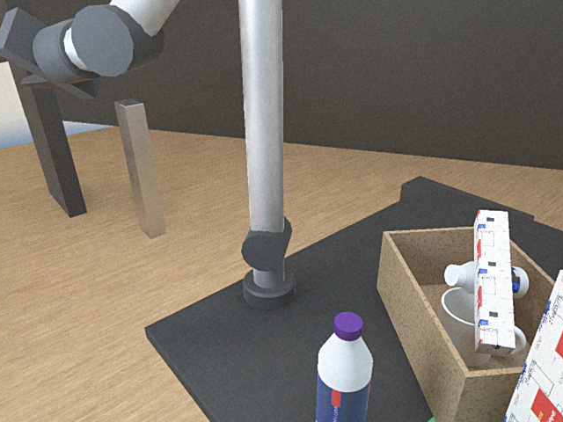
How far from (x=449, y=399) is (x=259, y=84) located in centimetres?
45.3

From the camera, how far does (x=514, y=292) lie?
59.3cm

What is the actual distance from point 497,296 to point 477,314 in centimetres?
3.5

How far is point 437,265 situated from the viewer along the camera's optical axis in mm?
736

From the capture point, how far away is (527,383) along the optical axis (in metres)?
0.399

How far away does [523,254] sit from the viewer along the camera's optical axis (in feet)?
2.081

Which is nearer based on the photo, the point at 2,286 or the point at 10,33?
the point at 10,33

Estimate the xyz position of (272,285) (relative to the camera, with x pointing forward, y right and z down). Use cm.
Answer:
(71.0, -1.5, 12.8)

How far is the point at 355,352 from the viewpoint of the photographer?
43.5cm

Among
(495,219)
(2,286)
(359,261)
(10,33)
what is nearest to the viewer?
(10,33)

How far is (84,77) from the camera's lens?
1.716 feet

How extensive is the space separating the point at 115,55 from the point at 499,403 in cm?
57.4

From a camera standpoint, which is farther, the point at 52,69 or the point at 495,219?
the point at 495,219

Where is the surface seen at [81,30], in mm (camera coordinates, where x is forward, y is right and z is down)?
(445, -212, -192)

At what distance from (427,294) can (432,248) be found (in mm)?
85

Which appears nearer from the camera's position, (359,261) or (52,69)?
(52,69)

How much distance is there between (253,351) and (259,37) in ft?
1.469

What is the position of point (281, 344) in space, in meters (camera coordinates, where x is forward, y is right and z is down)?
(0.646, 0.002, 0.208)

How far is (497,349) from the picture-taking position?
49.7 cm

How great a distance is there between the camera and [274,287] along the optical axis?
71.2 cm

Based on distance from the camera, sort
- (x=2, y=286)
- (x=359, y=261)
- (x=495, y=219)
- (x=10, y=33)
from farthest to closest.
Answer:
(x=2, y=286), (x=359, y=261), (x=495, y=219), (x=10, y=33)

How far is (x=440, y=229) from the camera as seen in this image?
703mm

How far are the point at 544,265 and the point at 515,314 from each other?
22.2 centimetres
